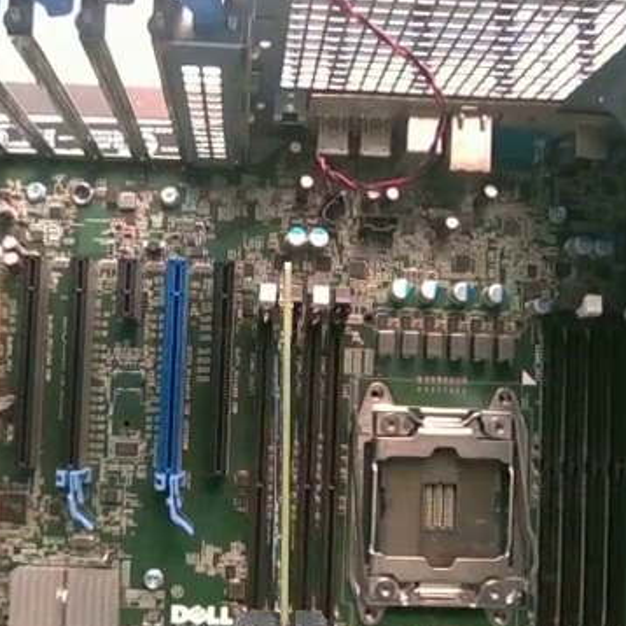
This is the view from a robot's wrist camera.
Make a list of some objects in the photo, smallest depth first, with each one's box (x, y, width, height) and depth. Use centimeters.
- blue expansion slot: [154, 257, 40, 278], 28.7 cm
- black memory slot: [14, 255, 35, 215], 29.0 cm
- black memory slot: [63, 259, 28, 208], 29.1 cm
- black memory slot: [248, 311, 27, 298], 29.4 cm
- black memory slot: [210, 262, 24, 214], 29.5 cm
- black memory slot: [315, 306, 33, 320], 29.7 cm
- black memory slot: [294, 308, 29, 301], 29.8 cm

